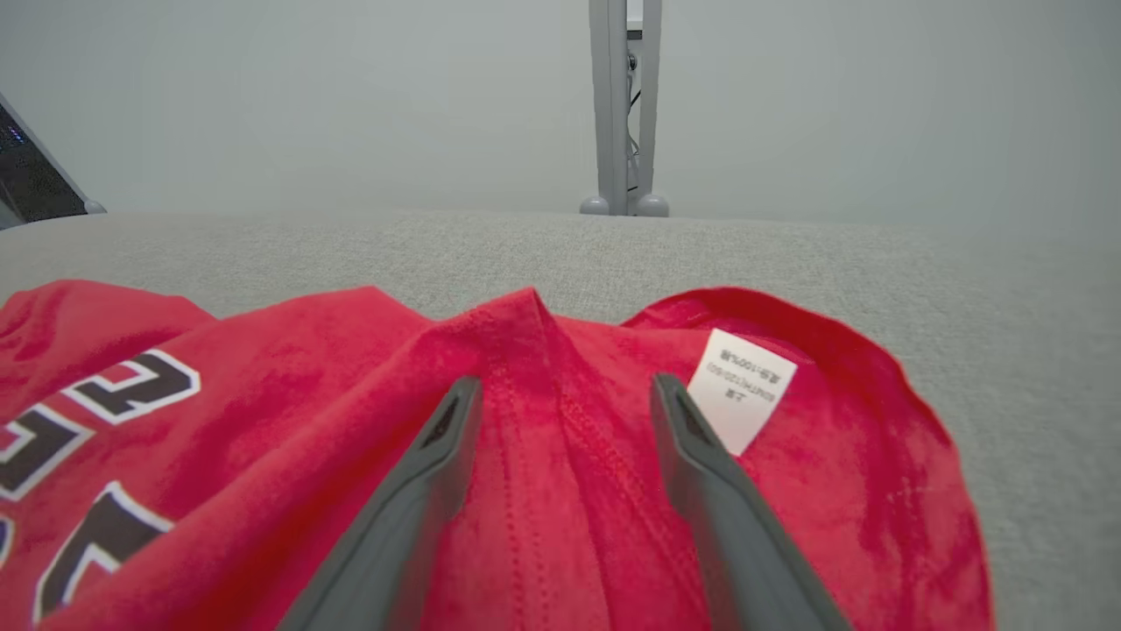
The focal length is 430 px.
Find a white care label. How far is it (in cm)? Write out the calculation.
Location: (740, 386)
Endpoints: (694, 373), (773, 413)
Size in the image = sqrt((773 - 694)^2 + (413 - 373)^2) = 89 px
Real size ≈ 2.5 cm
Distance from the camera = focal length * real size / size in the image = 430 * 2.5 / 89 = 12.1 cm
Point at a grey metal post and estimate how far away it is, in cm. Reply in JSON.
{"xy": [623, 105], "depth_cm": 47.2}
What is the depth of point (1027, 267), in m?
0.20
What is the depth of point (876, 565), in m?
0.10
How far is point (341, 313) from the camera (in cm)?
14.0
